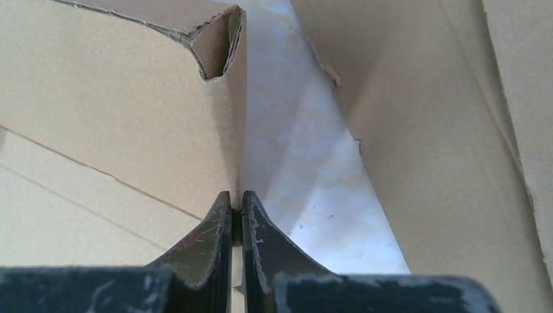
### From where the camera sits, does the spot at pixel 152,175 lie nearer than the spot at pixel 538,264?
No

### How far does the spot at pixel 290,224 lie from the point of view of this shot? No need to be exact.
0.21m, roughly.

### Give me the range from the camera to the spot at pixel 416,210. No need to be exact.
About 0.18m from the camera.

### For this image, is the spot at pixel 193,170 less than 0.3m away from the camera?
Yes

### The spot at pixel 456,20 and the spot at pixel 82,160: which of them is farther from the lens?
That would be the spot at pixel 82,160.

